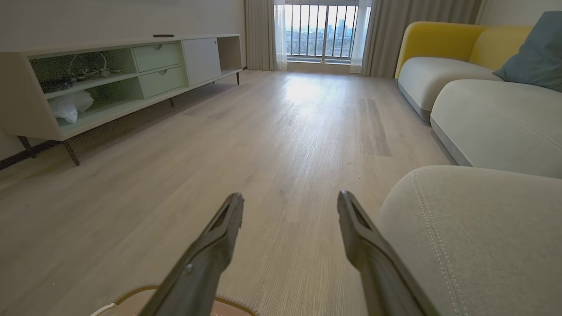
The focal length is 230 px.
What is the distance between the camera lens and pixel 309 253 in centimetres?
68.0

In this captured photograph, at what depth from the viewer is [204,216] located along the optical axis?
824 mm

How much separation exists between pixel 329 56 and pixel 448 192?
3.53 metres

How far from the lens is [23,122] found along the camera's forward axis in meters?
1.00

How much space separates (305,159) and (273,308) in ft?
2.38

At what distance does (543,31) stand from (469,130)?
866 mm

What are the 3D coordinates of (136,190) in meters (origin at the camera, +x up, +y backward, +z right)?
(-0.132, -0.965, -0.587)

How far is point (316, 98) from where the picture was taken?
2.19m

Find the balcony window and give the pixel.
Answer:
[322, 25]

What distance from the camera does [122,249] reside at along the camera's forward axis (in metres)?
0.71

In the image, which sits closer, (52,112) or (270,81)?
(52,112)

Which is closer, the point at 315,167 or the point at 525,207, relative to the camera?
the point at 525,207

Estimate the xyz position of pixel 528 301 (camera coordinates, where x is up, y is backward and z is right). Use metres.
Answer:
(-0.133, -0.196, 0.228)

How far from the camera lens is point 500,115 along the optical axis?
2.586 feet

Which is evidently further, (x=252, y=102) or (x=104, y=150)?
(x=252, y=102)

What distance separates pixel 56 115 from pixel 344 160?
130.9 centimetres

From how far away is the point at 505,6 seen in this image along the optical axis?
2.16 meters

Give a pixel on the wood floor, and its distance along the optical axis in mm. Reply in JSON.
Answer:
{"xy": [308, 91], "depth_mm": 2396}

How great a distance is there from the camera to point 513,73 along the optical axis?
4.044 feet
